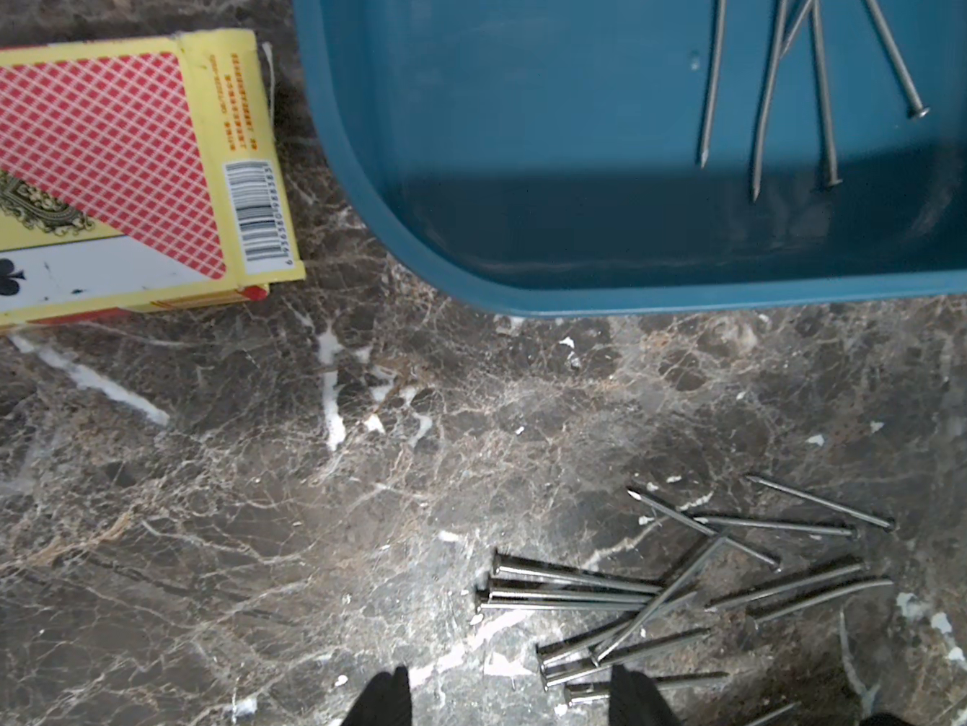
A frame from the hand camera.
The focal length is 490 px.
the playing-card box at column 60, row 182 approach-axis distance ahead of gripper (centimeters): 8.4
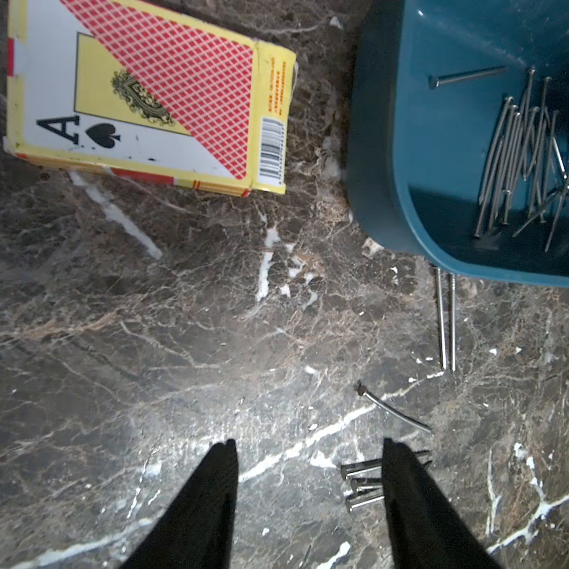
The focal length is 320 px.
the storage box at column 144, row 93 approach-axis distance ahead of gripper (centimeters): 8.9
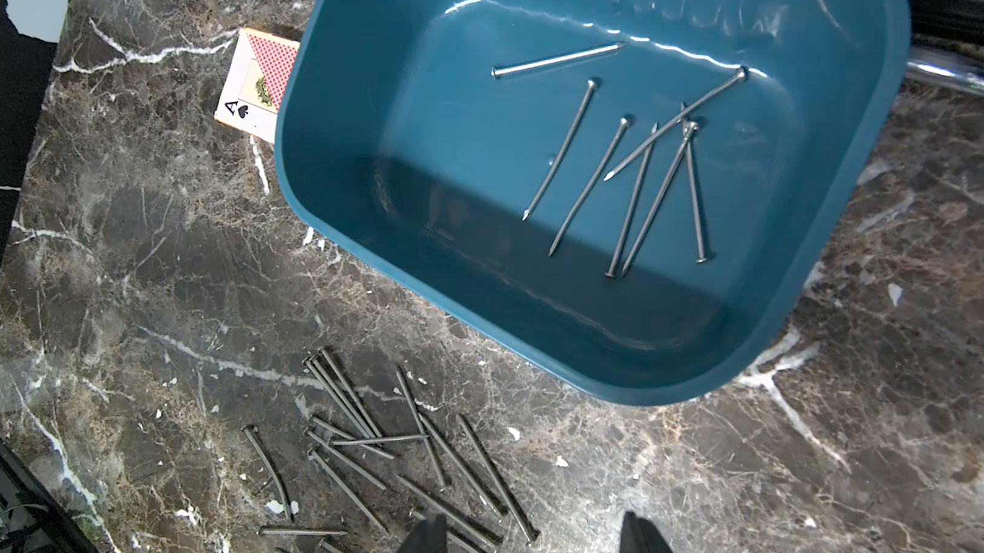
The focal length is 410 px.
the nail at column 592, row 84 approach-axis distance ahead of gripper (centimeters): 17.6
